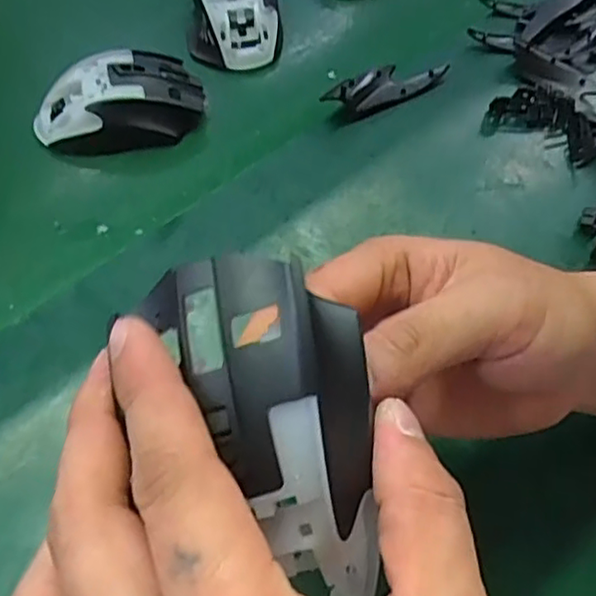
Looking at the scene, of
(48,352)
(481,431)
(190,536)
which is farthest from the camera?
(48,352)

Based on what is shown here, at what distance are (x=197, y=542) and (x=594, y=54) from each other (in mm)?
482

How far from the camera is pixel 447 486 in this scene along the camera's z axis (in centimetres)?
17.8

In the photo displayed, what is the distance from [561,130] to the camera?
1.473 ft

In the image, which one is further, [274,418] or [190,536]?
[274,418]

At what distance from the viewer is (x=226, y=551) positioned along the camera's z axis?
0.139m

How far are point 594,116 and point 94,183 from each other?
0.347 meters

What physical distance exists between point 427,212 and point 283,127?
0.114 m

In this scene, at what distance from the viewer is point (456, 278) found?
0.760 ft

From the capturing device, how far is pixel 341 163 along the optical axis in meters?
0.428

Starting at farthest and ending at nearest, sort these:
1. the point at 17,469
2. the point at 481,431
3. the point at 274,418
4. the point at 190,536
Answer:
the point at 17,469, the point at 481,431, the point at 274,418, the point at 190,536

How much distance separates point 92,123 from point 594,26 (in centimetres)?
37.4

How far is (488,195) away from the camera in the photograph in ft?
1.392

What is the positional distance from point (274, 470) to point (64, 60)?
745 mm

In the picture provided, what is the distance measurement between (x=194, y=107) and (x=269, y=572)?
1.184 ft

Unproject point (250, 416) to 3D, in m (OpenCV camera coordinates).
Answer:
(-0.013, 0.031, 0.174)

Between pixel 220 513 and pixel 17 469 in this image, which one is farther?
pixel 17 469

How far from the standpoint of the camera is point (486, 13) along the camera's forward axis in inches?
20.47

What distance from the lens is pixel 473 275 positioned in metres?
0.224

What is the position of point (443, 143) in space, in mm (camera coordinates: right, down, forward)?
(100, -107, 449)

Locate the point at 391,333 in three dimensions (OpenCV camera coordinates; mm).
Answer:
(30, 11, 212)

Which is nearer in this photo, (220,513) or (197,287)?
(220,513)

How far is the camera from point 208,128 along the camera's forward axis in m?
0.452
